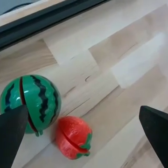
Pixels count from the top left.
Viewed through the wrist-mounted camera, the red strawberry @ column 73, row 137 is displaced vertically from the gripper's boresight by 5.5 centimeters down.
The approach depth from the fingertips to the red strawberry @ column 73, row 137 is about 4.1 centimeters.
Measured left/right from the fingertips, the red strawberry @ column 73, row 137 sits 0.7 centimeters left.
